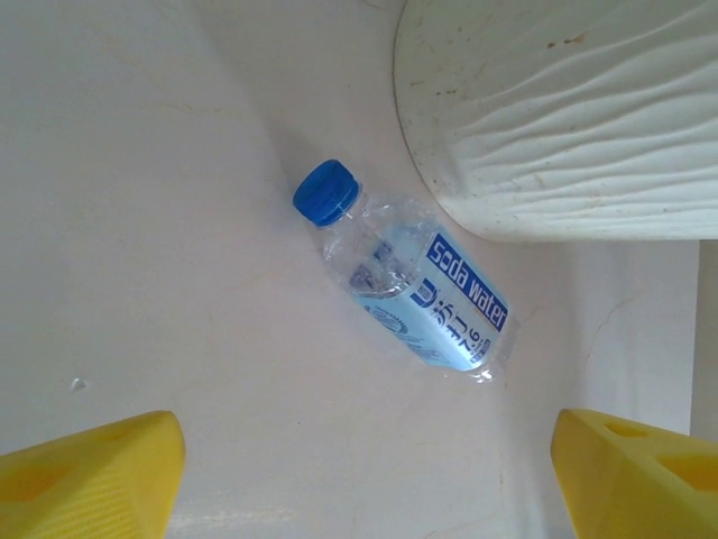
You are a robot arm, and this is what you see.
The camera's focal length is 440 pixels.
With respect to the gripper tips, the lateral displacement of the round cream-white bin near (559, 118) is 9 centimetres right.
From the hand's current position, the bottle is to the right.
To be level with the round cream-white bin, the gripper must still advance 15 centimetres.
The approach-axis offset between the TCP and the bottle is 14 centimetres.
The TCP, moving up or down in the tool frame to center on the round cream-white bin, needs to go 5 centimetres up.
